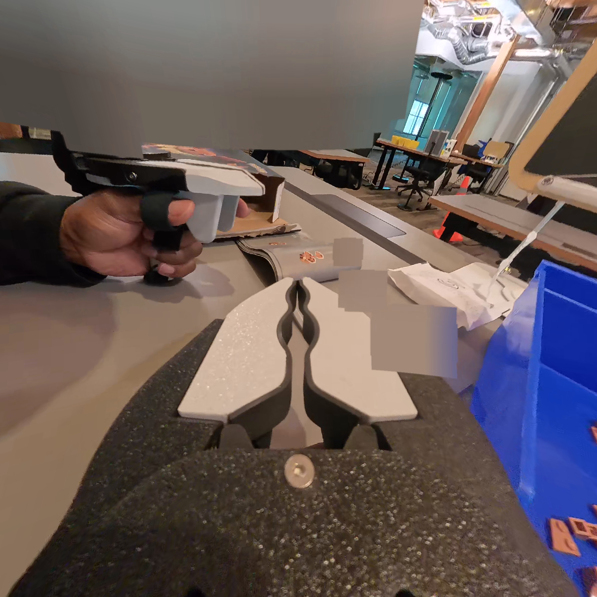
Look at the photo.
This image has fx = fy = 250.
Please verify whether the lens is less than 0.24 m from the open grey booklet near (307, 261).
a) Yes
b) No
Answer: b) No
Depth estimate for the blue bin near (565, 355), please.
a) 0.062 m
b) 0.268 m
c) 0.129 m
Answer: b) 0.268 m
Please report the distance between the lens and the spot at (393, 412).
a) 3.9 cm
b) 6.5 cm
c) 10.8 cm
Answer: b) 6.5 cm
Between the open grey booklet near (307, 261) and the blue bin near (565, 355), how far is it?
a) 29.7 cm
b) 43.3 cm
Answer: a) 29.7 cm
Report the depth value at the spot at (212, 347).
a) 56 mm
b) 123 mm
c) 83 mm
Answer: c) 83 mm
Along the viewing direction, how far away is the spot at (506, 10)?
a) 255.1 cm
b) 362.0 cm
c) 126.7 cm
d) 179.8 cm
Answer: b) 362.0 cm
